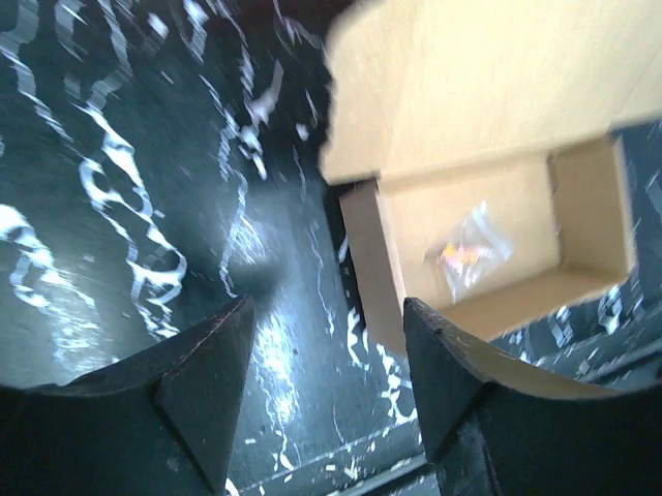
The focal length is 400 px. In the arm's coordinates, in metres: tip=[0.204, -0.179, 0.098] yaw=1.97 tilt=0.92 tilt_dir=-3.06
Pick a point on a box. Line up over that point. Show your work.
Box: at (472, 102)
Where the gripper would land: (269, 283)
Offset right in the image ≈ 0.076 m
Offset up in the image ≈ 0.090 m
Image right, in the arm's axes = (cos(yaw), sin(yaw)) = (cos(1.97), sin(1.97)) = (-0.389, 0.921)
Image up, in the arm's axes = (-sin(yaw), cos(yaw)) = (-0.921, -0.389)
Move = offset right × image right + offset up × image up = 0.076 × (-0.389, 0.921) + 0.090 × (-0.921, -0.389) = (-0.112, 0.035) m
New position = tip + move = (0.204, -0.179) + (-0.112, 0.035) = (0.092, -0.144) m
Length of the move = √((-0.112)² + 0.035²) = 0.117 m
Lined up already (within 0.02 m)? 0.117 ≥ 0.02, so no
